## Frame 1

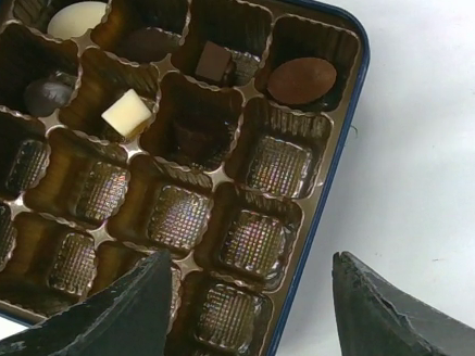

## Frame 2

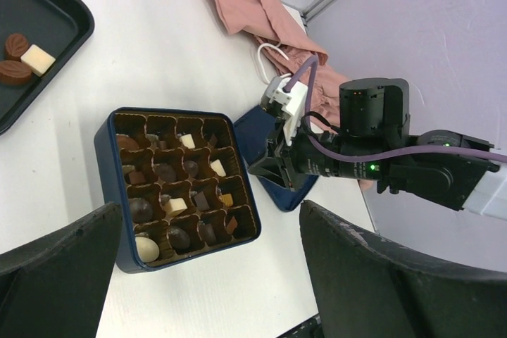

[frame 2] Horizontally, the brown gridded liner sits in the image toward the left.
